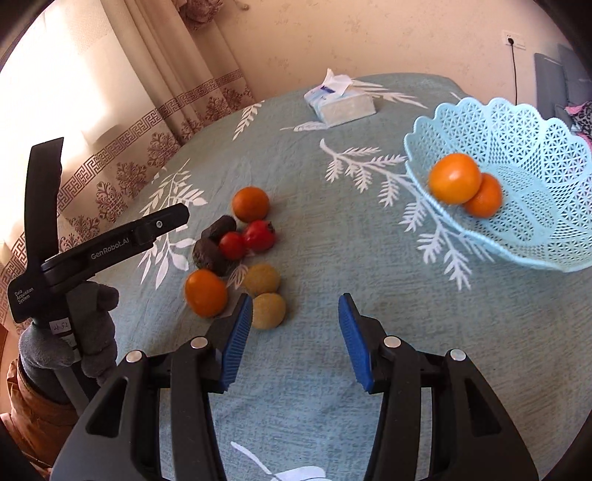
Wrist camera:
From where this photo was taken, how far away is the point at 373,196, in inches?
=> 8.1 in
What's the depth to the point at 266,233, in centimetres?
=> 20.0 cm
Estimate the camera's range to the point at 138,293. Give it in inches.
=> 9.5 in
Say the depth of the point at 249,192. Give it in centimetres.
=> 22.6 cm
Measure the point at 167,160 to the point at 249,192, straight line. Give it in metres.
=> 0.574 m
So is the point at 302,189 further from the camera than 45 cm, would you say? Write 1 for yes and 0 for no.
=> 0
